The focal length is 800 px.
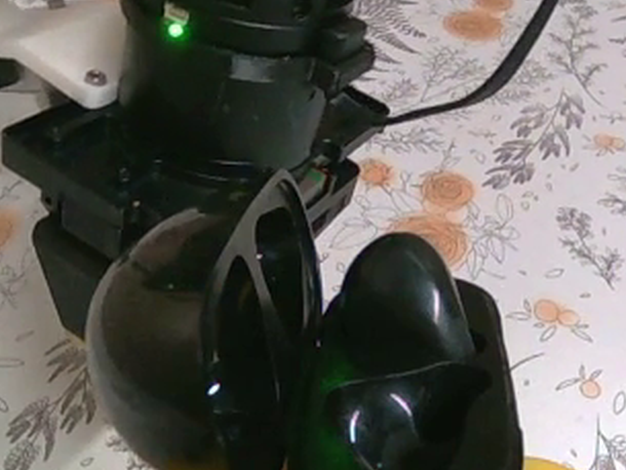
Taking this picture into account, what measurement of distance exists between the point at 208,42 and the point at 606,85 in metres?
0.35

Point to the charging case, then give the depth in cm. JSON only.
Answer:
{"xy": [397, 429], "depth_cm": 7.3}

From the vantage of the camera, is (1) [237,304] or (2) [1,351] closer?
(1) [237,304]

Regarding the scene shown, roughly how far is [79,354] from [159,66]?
0.16m

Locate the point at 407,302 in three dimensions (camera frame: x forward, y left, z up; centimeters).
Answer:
(8.1, -1.0, -0.7)

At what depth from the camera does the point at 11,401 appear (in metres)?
0.31

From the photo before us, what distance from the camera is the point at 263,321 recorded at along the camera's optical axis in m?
0.08

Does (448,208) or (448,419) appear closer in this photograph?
(448,419)

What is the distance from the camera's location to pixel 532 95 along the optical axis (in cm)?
46.6

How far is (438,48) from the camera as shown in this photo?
50.4 centimetres

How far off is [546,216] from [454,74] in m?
0.13

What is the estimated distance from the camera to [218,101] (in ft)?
0.66

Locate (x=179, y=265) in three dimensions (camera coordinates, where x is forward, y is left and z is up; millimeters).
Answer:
(70, 11, -3)

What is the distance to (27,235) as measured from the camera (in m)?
0.38

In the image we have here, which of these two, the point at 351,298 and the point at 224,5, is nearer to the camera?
the point at 351,298

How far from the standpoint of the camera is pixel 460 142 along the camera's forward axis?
43.2cm

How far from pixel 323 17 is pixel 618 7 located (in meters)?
0.43

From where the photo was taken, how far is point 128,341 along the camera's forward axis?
0.07 metres
